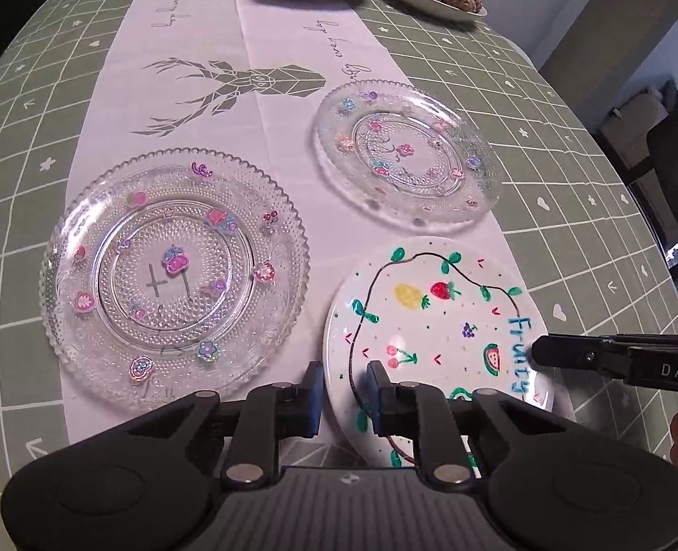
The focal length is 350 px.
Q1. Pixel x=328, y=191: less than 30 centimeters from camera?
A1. Yep

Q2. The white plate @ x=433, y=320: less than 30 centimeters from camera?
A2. Yep

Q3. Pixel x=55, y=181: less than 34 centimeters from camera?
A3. Yep

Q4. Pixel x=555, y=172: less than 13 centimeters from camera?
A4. Nope

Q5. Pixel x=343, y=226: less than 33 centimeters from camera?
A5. Yep

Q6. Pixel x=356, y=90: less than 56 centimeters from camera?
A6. Yep

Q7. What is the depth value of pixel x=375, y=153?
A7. 25.0 centimeters

